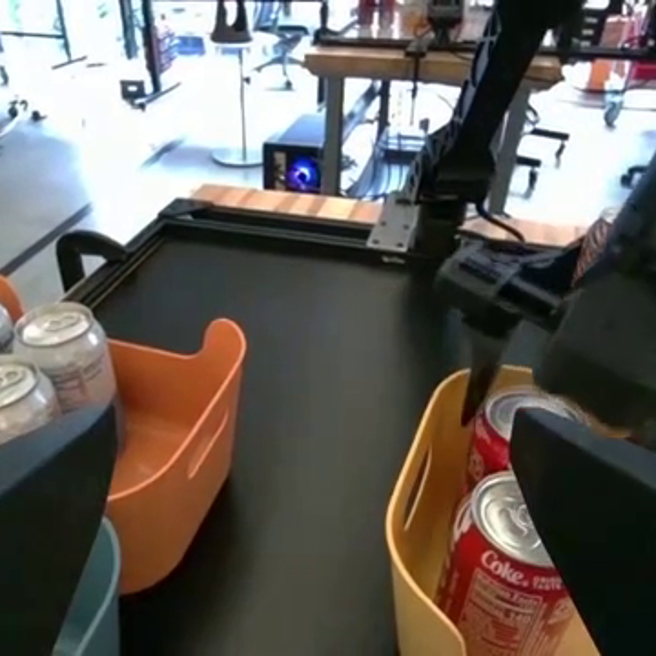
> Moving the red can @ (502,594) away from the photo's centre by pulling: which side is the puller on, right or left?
Right
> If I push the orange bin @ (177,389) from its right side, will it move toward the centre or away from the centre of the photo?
Away from the centre
